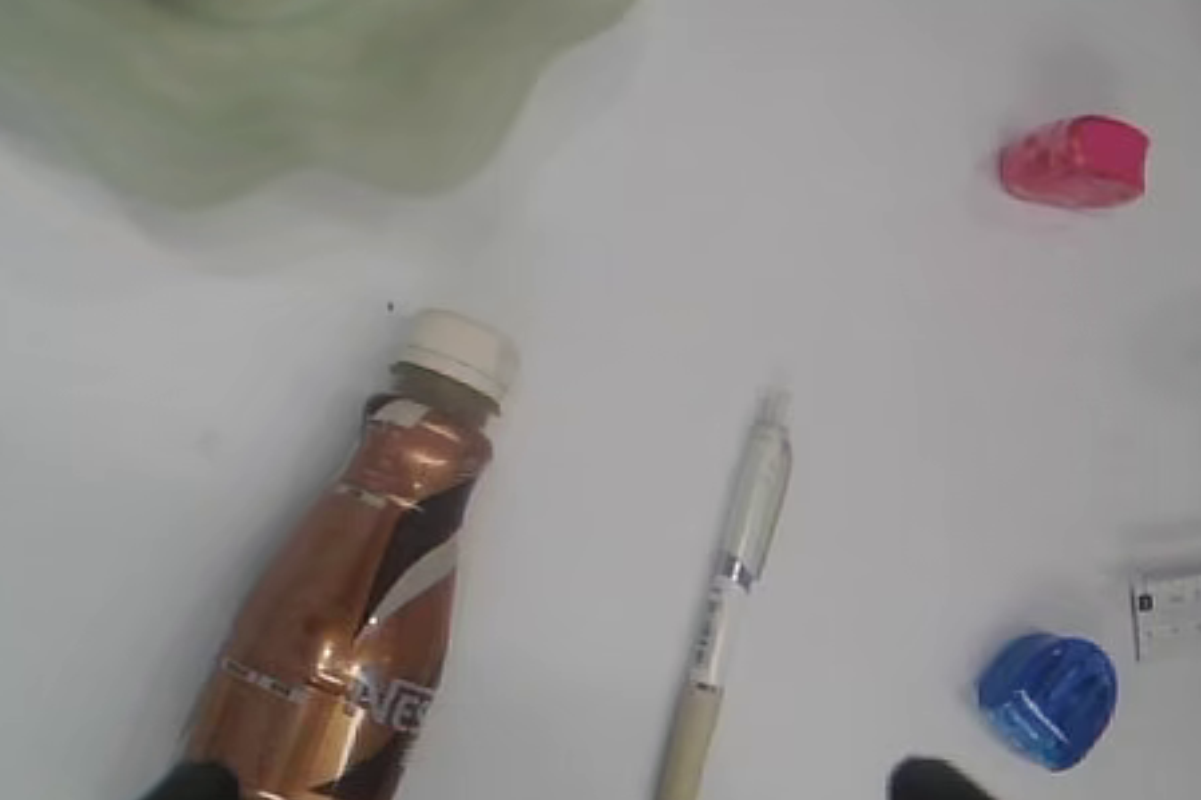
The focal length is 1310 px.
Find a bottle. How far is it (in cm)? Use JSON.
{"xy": [314, 702], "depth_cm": 32.6}
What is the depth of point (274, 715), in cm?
32.7
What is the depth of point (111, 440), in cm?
36.9
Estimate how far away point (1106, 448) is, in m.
0.442
